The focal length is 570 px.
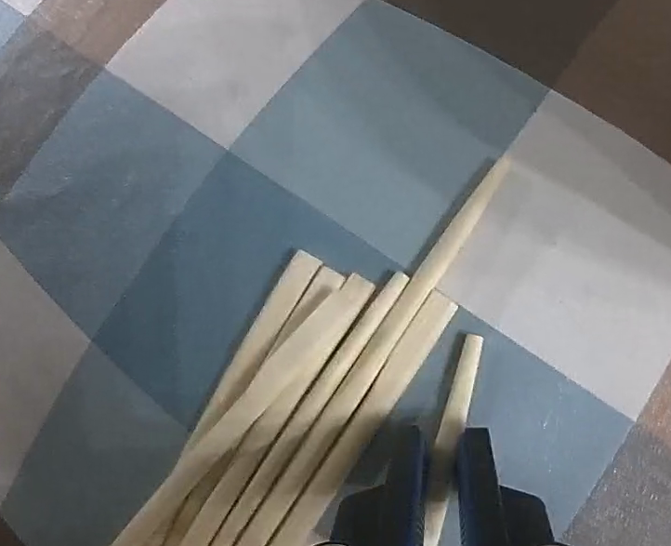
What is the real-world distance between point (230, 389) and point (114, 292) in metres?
0.04

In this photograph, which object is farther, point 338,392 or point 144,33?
point 144,33

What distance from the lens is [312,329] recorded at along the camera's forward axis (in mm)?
130

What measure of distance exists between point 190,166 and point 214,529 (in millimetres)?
93

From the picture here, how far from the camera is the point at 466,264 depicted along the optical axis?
0.13 m

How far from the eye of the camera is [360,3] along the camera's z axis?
0.515 ft

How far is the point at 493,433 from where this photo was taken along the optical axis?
0.12 m

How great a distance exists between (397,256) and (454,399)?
36 millimetres

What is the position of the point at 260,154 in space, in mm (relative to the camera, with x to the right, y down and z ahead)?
(-20, -31, 149)

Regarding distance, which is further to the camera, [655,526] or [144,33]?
[144,33]

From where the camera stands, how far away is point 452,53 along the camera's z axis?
0.482 ft

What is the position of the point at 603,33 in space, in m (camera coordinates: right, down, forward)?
(0.074, -0.070, 0.141)

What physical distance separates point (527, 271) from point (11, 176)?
6.31 inches

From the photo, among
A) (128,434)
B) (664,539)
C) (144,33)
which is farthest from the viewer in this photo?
(144,33)

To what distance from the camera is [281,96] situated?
0.501ft

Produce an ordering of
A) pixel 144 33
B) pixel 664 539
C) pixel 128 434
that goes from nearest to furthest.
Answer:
1. pixel 664 539
2. pixel 128 434
3. pixel 144 33

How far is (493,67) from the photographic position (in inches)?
5.66

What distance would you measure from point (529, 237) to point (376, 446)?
6.0 centimetres

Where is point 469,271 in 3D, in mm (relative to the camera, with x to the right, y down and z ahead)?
(31, 0, 131)

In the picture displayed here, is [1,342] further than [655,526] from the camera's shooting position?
Yes

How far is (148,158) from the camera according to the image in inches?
6.13

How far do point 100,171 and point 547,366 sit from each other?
0.437 ft

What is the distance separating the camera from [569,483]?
114 millimetres
